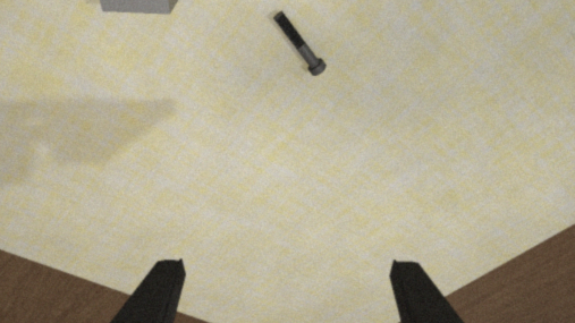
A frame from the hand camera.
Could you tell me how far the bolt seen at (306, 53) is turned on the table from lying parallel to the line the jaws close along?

Approximately 53 degrees

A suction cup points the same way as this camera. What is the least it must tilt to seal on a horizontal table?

Approximately 39 degrees

